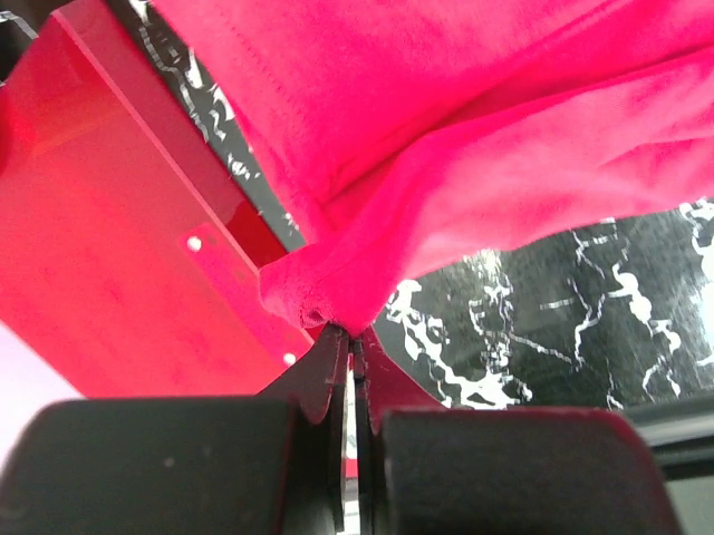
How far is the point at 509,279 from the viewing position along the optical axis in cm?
21.4

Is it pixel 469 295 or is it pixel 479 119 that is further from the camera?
pixel 469 295

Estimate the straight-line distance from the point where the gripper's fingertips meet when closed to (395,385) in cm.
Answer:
6.2

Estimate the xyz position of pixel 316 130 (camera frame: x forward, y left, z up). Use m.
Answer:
(0.186, 0.018, 0.060)

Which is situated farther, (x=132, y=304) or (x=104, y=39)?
(x=132, y=304)

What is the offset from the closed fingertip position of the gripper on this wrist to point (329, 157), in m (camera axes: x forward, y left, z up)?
(0.042, 0.011, 0.069)

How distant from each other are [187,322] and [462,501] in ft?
0.857

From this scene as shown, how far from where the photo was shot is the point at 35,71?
20.1 centimetres

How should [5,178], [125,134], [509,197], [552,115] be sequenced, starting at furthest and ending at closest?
[5,178], [125,134], [509,197], [552,115]

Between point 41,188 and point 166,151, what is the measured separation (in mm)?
98

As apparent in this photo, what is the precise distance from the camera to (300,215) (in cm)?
20.9

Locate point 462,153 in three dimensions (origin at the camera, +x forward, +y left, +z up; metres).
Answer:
(0.161, -0.039, 0.044)

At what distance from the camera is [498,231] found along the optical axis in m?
0.189

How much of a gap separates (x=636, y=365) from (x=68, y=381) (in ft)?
1.308

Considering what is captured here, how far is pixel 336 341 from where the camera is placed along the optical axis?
0.117 m

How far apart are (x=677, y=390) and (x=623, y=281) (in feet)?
0.254

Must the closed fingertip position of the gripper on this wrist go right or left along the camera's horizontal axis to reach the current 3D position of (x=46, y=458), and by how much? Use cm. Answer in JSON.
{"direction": "left", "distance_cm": 2.1}

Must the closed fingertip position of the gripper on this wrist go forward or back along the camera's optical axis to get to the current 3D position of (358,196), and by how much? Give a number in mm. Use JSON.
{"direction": "forward", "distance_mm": 45}

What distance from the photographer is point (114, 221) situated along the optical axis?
0.241 meters

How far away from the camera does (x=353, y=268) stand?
0.440 feet

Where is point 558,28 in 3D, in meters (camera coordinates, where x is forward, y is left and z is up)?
(0.151, -0.070, 0.086)

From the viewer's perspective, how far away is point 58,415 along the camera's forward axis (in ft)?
0.109

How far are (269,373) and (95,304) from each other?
24.8 cm

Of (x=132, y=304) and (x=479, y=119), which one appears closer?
(x=479, y=119)

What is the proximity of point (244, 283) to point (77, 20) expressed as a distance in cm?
13.8

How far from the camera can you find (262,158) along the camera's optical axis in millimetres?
200

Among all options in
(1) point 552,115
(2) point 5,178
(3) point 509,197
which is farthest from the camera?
(2) point 5,178
